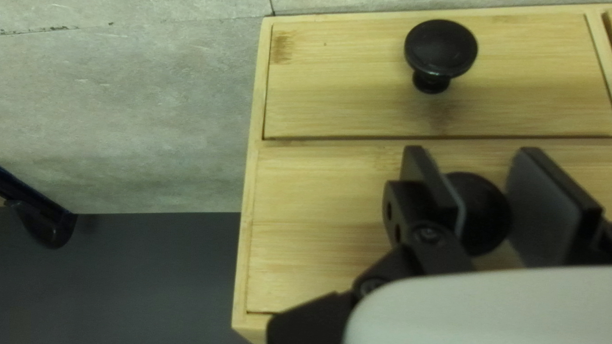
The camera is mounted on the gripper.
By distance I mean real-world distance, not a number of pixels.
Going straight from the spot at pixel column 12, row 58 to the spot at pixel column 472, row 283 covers 318 millimeters.
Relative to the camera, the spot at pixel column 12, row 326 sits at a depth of 564 millimeters.
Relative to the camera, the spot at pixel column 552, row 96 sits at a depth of 213 millimeters.
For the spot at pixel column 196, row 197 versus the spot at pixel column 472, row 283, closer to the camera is the spot at pixel column 472, row 283.
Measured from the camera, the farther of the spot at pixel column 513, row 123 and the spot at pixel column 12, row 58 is the spot at pixel column 12, row 58.
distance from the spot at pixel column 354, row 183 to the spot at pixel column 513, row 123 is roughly 75 millimeters
